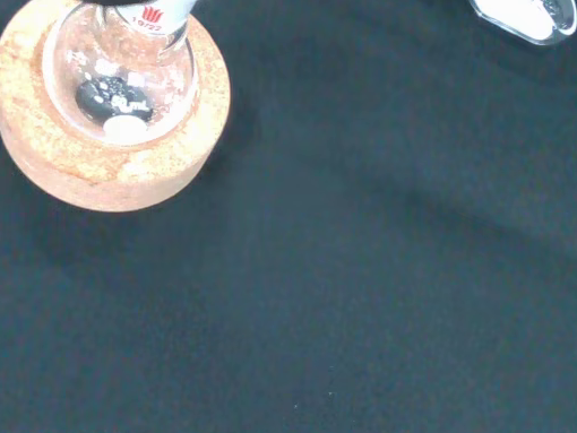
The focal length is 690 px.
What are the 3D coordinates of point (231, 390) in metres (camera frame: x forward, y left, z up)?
(0.247, 0.020, -0.062)

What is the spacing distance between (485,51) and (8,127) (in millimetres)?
226

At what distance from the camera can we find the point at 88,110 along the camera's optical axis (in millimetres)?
224

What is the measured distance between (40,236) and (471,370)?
17.4 cm

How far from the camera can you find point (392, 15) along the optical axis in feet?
1.063

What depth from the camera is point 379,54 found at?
0.315 m

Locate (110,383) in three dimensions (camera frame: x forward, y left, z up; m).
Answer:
(0.234, 0.059, -0.056)

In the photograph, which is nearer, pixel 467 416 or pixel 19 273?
pixel 19 273

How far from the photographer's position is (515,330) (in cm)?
29.7

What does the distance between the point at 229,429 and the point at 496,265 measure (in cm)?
13.7

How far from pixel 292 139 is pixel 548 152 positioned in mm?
132

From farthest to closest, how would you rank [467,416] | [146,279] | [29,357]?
[467,416], [146,279], [29,357]

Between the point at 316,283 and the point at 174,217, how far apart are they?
6.1 centimetres

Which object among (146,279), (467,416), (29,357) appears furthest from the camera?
(467,416)

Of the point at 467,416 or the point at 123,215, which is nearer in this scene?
the point at 123,215

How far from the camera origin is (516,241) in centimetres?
31.1

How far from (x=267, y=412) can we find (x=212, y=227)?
0.070m

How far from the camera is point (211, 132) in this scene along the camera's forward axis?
24.1 cm

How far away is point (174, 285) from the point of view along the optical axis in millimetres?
251

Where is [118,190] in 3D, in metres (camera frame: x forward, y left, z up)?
(0.232, 0.057, 0.009)

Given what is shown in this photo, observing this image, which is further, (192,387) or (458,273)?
(458,273)

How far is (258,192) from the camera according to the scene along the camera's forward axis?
10.76 inches

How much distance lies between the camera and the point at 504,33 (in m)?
0.346
